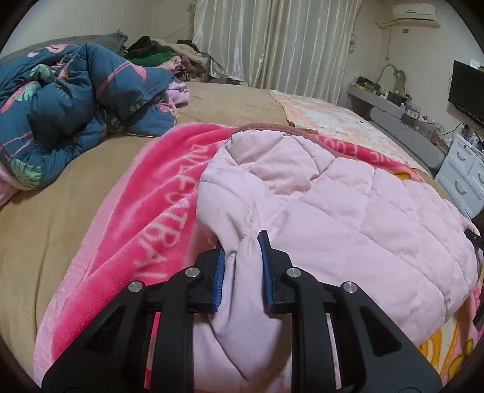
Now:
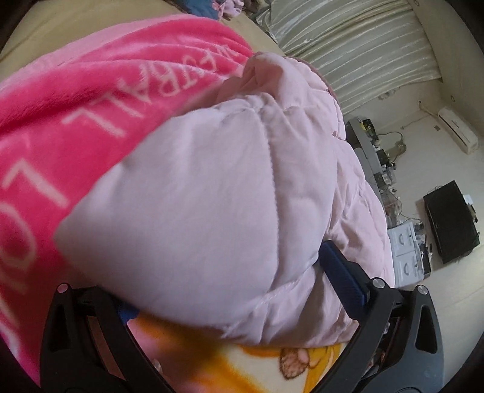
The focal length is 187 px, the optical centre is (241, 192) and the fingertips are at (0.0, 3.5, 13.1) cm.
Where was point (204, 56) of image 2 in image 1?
[180, 182]
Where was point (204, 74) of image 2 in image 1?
[189, 202]
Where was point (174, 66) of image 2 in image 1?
[162, 218]
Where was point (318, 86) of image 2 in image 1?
[272, 142]
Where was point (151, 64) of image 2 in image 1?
[145, 233]
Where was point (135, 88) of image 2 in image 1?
[149, 258]
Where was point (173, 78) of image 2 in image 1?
[168, 229]
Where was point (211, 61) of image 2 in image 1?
[189, 181]
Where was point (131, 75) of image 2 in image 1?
[139, 253]
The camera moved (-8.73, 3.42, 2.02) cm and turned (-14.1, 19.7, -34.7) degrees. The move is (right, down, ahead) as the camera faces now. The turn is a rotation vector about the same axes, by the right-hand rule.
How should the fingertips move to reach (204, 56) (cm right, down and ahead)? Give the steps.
Same point in image 1: (180, 182)
Lens distortion: too large to triangulate
Depth by eye ≈ 21.5 cm
Right of the camera ≈ -5.3 cm
Down from the camera ≈ -19.7 cm
From the fingertips = (right, down, depth) - fingertips = (-5.3, -19.7, 21.5) - (0.0, 3.5, 13.1) = (-5.3, -23.2, 8.4) cm
Is that point where the fingertips would close? no
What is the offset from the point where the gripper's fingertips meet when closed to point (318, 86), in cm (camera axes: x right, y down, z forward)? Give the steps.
Same point in image 1: (272, 142)
Lens distortion: too large to triangulate
Depth by eye ≈ 19.8 cm
Right of the camera ≈ 10.0 cm
Down from the camera ≈ -13.7 cm
From the fingertips = (right, down, depth) - fingertips = (10.0, -13.7, 19.8) - (0.0, 3.5, 13.1) = (10.0, -17.2, 6.7) cm
Is that point where the fingertips would close? no
